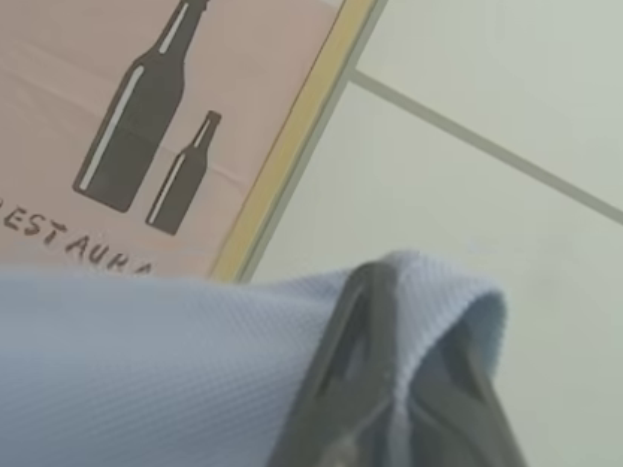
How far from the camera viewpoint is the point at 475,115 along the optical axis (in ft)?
2.301

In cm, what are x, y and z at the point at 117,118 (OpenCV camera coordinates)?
(-14.8, -8.9, 58.1)

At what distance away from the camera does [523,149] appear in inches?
28.90

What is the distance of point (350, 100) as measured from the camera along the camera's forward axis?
69.2 cm

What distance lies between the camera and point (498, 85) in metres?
0.721

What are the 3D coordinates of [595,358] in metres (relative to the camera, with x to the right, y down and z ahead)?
(0.327, 0.144, 0.824)

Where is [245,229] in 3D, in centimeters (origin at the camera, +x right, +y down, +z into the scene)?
(-5.1, -0.4, 60.6)

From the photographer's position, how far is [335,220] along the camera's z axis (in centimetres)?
66.3

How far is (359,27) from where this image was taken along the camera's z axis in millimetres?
585

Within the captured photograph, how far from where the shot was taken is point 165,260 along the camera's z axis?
598 millimetres

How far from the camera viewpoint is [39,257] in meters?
0.591

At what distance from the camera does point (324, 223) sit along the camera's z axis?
0.663 meters
